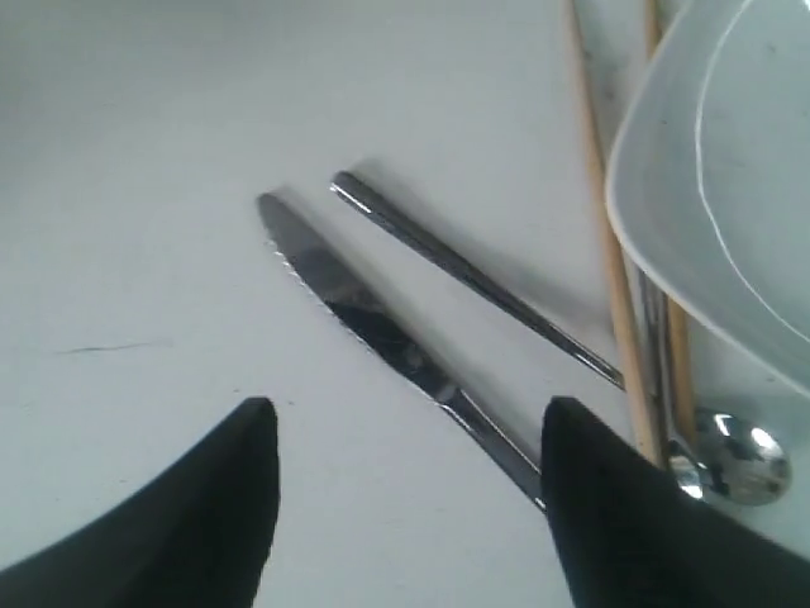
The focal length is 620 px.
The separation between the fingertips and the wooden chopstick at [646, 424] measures 6 inches.
